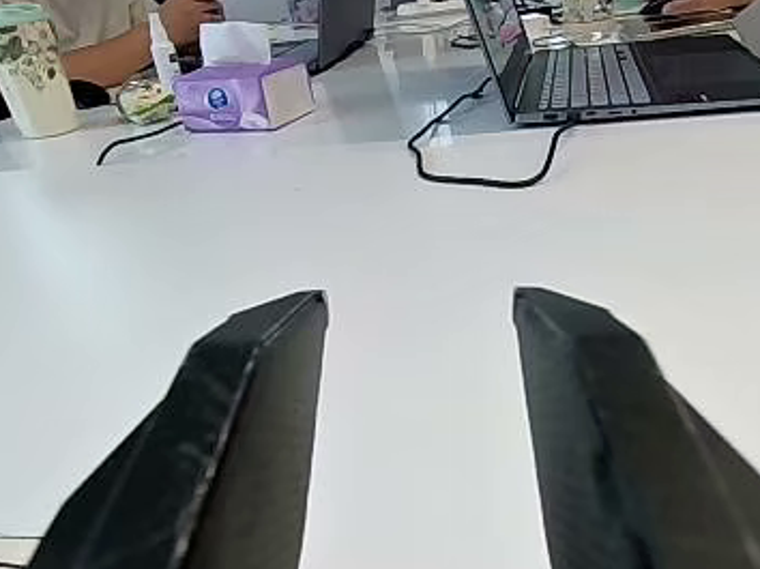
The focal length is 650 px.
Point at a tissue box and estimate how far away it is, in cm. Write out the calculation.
Location: (247, 97)
Opposite edges: (178, 105), (310, 90)
Size in the image = √((310 − 178)² + (105 − 90)²) = 133 px
Actual size ≈ 15.0 cm
Depth = focal length × actual size ÷ size in the image = 650 × 15.0 ÷ 133 = 73.3 cm
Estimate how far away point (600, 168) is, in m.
0.488
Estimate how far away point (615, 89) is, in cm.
65.2
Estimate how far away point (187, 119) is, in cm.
75.1
